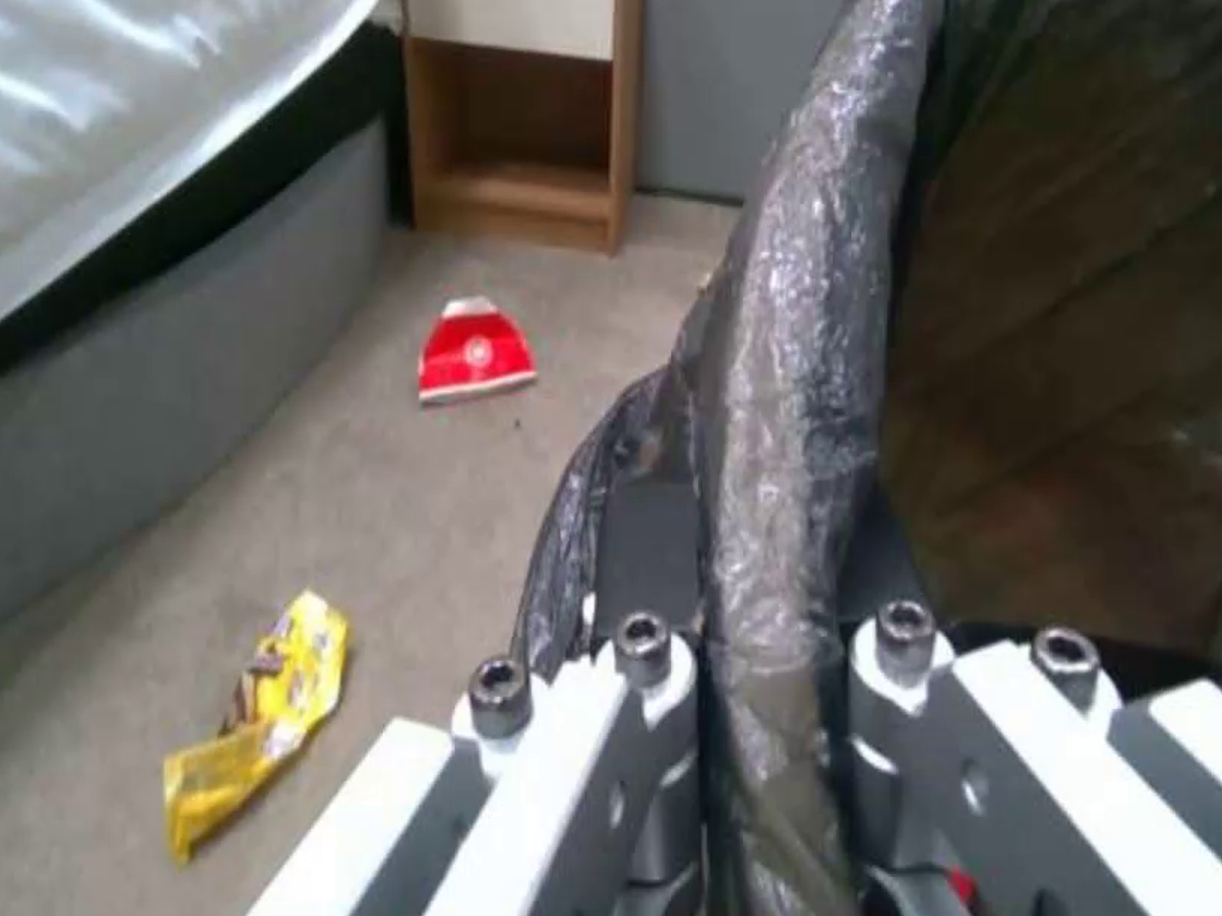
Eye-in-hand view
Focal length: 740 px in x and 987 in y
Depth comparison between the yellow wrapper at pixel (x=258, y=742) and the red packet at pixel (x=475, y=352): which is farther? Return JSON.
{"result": "red packet"}
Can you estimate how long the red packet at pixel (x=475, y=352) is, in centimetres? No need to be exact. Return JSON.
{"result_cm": 15}
